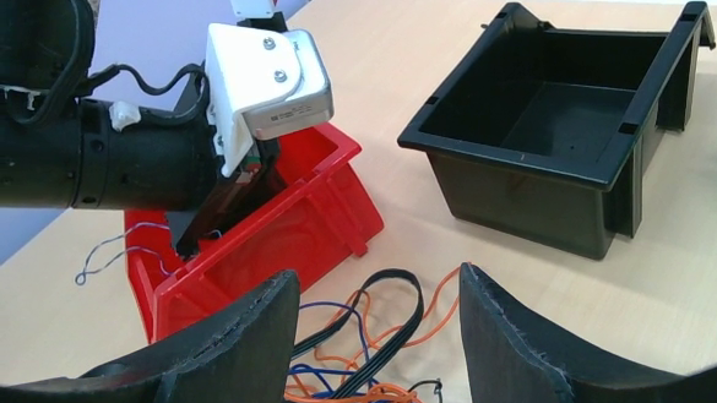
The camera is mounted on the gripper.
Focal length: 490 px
(1) From the jaws, how far left or right is the black plastic bin at (537, 134)?
(a) right 10.8 cm
(b) left 10.8 cm
Solution: a
(2) Distance the end effector must still advance to draw level with the black plastic bin at (537, 134)?
(a) 18.6 cm
(b) 4.1 cm
(c) 8.8 cm
Solution: a
